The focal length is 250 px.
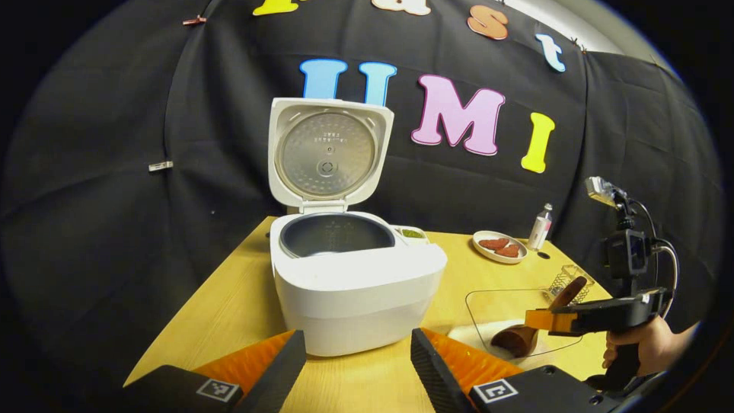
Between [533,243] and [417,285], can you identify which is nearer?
[417,285]

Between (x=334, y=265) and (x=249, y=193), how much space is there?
0.70 metres

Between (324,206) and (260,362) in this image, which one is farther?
(324,206)

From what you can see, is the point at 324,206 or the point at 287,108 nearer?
the point at 287,108

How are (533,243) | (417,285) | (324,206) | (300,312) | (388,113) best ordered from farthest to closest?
(533,243) > (324,206) > (388,113) > (417,285) > (300,312)

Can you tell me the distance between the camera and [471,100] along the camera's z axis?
756 mm

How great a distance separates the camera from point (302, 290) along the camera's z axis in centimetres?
23.6

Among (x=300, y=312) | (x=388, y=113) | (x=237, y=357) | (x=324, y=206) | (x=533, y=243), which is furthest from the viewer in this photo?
(x=533, y=243)

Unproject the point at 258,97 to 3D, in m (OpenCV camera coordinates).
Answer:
(-0.366, -0.435, 0.705)

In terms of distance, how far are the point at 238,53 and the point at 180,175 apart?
0.55 metres

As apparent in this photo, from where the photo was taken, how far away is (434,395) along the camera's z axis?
80 mm

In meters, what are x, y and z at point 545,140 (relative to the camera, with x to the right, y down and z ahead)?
(0.782, -0.345, 0.819)

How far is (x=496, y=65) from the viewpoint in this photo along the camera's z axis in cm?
70.2

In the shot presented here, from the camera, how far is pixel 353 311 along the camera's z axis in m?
0.26

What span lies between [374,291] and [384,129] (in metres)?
0.35

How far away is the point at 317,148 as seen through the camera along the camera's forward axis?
44.9 cm

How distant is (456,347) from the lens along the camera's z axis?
0.347 feet

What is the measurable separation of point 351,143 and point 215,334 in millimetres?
468

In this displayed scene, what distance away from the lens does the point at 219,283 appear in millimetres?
431

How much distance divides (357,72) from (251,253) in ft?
2.36

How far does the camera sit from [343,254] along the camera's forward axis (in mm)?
288

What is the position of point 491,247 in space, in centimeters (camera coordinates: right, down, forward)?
(42.1, 14.8, 73.3)

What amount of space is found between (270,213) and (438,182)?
2.082 feet
